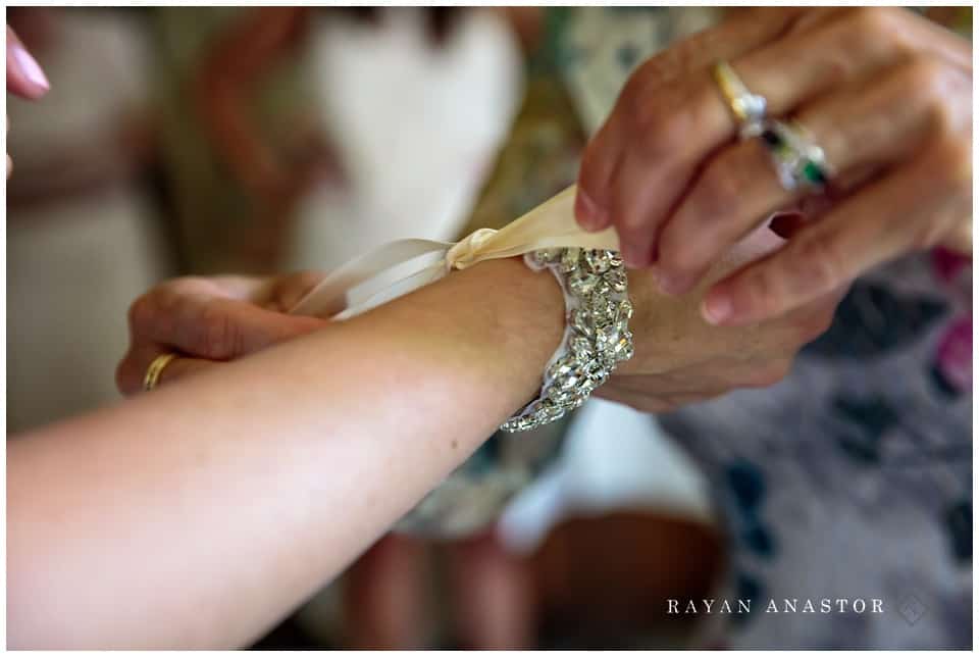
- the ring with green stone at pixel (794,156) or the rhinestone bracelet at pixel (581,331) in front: the ring with green stone
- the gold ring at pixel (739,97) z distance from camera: 35 centimetres
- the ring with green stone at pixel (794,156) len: 2 centimetres
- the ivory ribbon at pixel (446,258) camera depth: 45 centimetres
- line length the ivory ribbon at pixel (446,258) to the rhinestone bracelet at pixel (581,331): 6 centimetres
